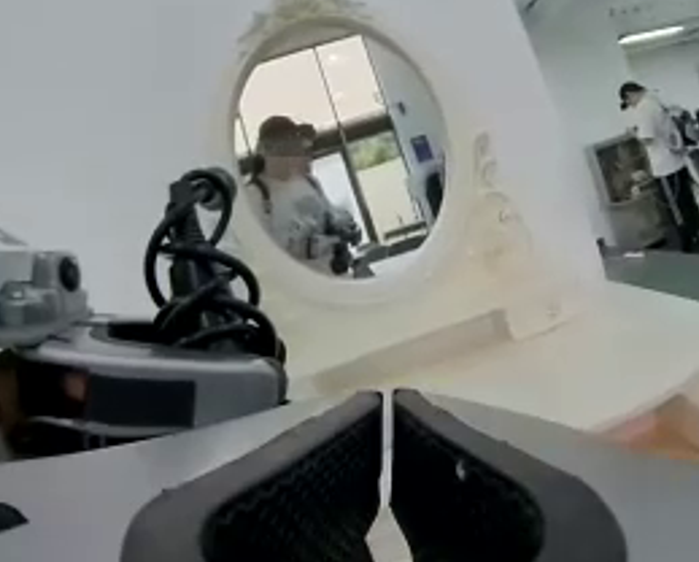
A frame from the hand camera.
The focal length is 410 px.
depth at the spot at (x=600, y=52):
342.0 centimetres
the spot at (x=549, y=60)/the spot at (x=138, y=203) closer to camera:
the spot at (x=138, y=203)
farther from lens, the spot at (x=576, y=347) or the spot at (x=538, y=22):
the spot at (x=538, y=22)
